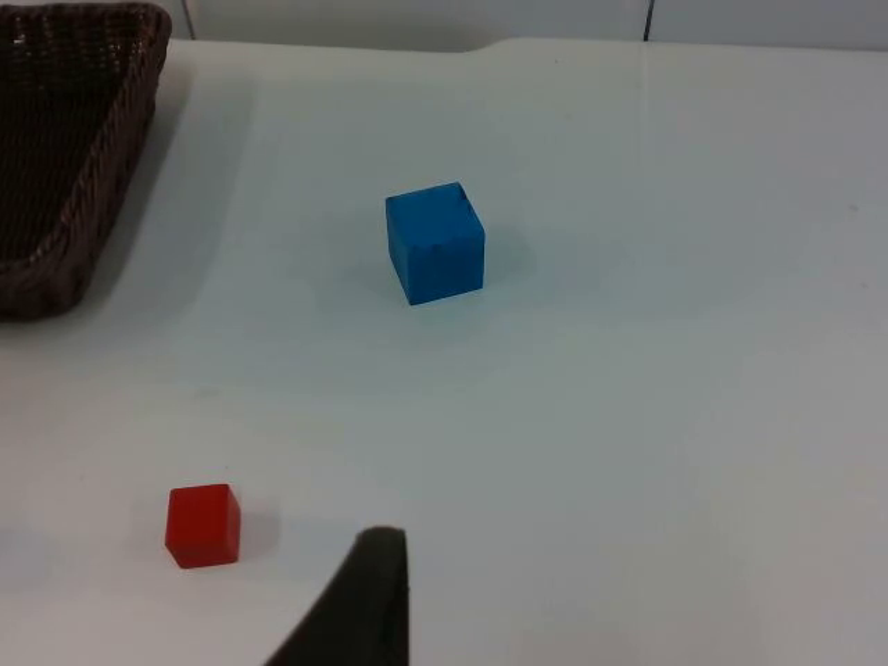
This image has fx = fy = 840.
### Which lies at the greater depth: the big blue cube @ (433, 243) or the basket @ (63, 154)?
Of the big blue cube @ (433, 243) and the basket @ (63, 154), the one sitting further away is the basket.

